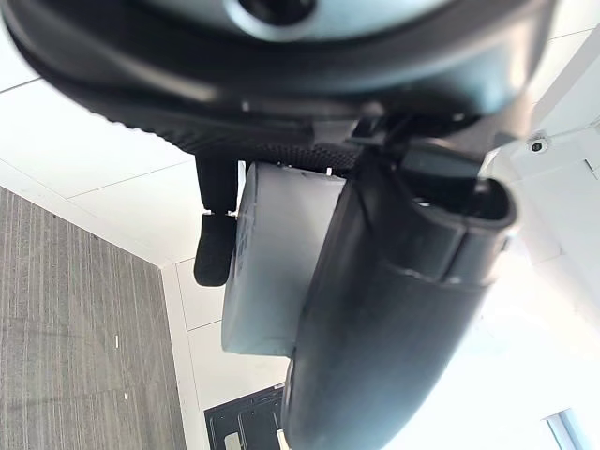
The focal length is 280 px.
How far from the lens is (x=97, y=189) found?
1.062 m

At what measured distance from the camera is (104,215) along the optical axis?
1195 millimetres

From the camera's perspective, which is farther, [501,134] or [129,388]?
[129,388]

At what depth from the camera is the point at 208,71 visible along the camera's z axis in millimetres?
43

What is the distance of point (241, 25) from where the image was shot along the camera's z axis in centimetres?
4.0

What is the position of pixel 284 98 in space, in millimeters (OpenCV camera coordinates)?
(-4, -22, 45)

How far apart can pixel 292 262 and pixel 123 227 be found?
1497 mm

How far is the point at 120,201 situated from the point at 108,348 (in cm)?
60.1

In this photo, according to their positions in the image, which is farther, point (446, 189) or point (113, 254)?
point (113, 254)

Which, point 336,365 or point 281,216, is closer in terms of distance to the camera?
point 336,365

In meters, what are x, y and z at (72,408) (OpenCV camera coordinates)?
(-0.782, 0.563, 0.929)

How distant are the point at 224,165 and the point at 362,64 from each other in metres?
0.087

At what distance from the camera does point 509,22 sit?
0.039m

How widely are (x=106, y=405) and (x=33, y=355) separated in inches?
13.48

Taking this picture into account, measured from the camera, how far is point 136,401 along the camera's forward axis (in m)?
1.218

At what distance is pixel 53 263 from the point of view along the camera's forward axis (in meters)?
1.045

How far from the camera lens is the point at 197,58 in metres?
0.043

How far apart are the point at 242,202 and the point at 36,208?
53.84 inches

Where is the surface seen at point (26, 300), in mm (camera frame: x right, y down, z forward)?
(-905, 204, 902)

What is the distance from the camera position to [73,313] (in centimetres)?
106.1

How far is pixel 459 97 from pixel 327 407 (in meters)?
0.068

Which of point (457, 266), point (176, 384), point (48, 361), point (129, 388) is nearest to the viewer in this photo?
point (457, 266)

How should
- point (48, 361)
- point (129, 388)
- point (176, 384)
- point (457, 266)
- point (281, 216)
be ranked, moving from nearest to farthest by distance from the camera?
1. point (457, 266)
2. point (281, 216)
3. point (48, 361)
4. point (129, 388)
5. point (176, 384)
